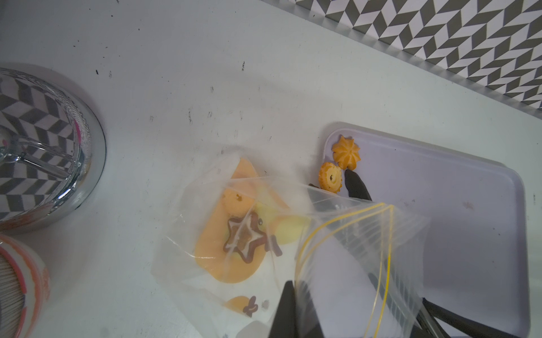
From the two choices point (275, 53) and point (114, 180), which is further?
point (275, 53)

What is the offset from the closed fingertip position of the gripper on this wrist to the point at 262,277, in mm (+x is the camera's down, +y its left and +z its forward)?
(60, 26, 130)

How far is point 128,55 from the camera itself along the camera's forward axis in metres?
0.238

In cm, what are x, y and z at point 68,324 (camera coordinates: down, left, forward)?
(13.7, 21.9, 19.1)

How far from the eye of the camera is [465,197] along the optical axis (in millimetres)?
328

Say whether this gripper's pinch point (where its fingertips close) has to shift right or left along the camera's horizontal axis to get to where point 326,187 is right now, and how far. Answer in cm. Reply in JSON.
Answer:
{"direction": "right", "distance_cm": 5.7}

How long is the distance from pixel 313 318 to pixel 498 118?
0.551 metres

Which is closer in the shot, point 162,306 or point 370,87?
point 162,306

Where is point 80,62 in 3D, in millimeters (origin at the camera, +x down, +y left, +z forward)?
(-130, 242, 224)

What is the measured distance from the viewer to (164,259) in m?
0.215

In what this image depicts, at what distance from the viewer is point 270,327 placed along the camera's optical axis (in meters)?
0.224

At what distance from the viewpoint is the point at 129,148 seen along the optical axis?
222 millimetres

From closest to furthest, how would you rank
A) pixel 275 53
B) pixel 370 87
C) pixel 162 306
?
pixel 162 306 → pixel 275 53 → pixel 370 87

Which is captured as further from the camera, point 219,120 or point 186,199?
point 219,120

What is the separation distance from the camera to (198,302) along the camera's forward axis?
0.709ft

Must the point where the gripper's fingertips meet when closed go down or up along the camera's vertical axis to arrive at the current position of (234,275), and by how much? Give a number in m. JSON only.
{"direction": "down", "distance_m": 0.056}

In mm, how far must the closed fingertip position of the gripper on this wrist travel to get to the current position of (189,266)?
172

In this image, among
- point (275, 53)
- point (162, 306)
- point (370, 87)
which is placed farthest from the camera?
point (370, 87)

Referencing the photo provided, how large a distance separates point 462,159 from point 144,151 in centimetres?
50.0

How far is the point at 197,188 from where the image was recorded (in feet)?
0.764

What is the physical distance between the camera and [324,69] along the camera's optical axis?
30.3 centimetres

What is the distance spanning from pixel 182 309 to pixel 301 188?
193 millimetres

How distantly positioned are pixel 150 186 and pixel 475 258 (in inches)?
19.50

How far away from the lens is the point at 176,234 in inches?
8.69

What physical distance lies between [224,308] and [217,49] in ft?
1.039

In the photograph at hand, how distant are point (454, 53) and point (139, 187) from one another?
52.2cm

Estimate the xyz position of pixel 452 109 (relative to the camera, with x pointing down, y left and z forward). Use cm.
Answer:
(-12.3, -31.6, 35.6)
